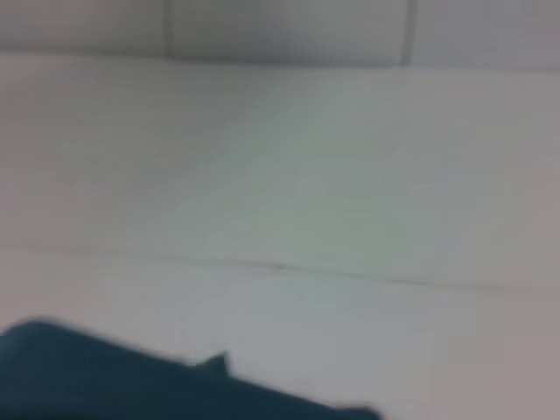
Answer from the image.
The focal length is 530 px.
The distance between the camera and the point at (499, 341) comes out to 280 mm.
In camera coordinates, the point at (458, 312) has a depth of 303 mm.
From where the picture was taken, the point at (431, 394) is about 248 mm away.
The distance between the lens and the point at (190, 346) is 279 mm.
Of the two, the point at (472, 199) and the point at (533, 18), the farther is the point at (533, 18).
